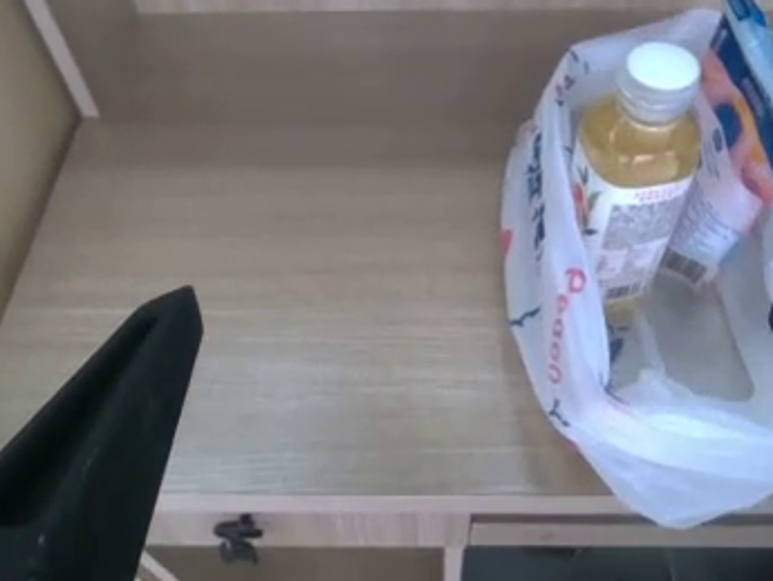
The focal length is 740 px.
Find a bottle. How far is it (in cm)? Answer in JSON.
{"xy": [641, 146], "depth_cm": 36.9}
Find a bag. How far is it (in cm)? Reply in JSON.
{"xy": [680, 416], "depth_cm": 33.7}
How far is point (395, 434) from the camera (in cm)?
43.7
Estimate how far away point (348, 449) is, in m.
0.432
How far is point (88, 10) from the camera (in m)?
0.567
